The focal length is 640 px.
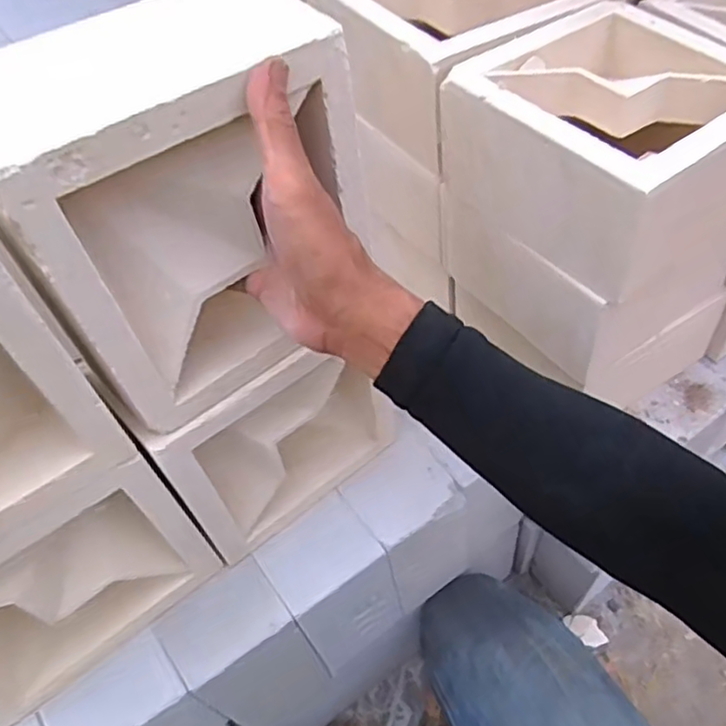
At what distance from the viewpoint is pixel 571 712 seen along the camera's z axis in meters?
0.552

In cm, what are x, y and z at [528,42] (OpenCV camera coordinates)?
(13.2, -24.6, 50.7)

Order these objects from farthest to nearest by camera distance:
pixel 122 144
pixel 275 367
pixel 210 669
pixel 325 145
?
pixel 210 669
pixel 275 367
pixel 325 145
pixel 122 144

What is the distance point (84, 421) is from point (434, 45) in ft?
1.186

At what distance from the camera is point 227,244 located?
398 millimetres

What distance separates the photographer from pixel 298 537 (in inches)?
23.74

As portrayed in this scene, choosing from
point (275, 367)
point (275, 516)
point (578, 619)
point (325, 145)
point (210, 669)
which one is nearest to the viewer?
point (325, 145)

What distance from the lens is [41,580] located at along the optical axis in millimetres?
470

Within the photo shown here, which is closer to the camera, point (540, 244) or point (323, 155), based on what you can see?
point (323, 155)

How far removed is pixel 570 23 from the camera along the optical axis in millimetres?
522

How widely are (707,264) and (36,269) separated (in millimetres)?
515

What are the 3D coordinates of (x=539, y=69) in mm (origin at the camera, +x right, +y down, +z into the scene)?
(139, -223, 498)

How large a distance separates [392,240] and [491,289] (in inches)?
5.57

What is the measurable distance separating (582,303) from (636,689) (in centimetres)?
60.7

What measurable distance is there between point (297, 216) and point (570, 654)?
516mm

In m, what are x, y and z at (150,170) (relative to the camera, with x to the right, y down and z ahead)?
(-0.105, -0.098, 0.372)

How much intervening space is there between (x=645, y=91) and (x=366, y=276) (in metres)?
0.271

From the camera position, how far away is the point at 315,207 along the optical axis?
34.6 centimetres

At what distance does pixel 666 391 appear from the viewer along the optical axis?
62.2 cm

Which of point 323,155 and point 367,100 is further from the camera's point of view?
point 367,100

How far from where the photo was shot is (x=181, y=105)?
1.117ft

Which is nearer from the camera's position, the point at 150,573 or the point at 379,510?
the point at 150,573

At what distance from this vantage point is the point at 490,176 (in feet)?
1.622
